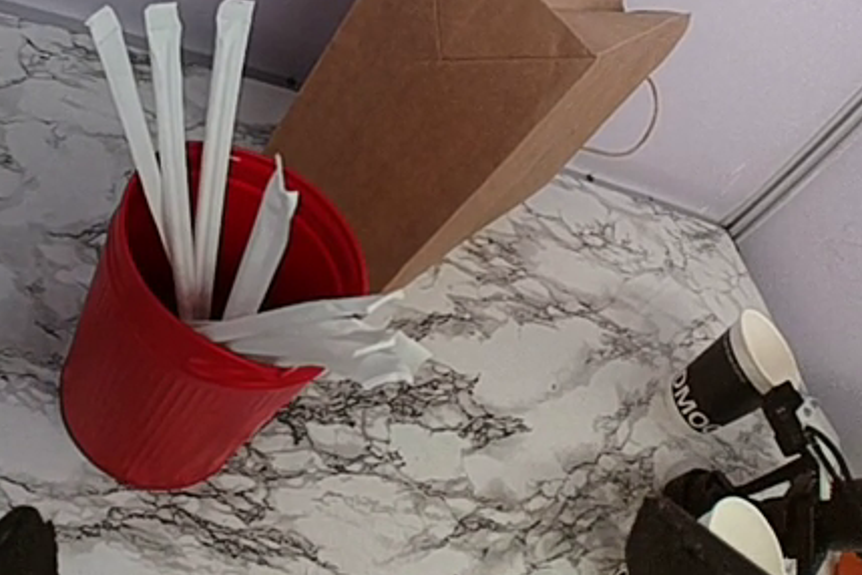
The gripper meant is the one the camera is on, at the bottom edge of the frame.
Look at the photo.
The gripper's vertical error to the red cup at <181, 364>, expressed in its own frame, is 2.6 inches down.
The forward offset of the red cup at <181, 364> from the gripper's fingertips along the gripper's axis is 5.0 inches.
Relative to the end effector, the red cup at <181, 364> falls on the left.
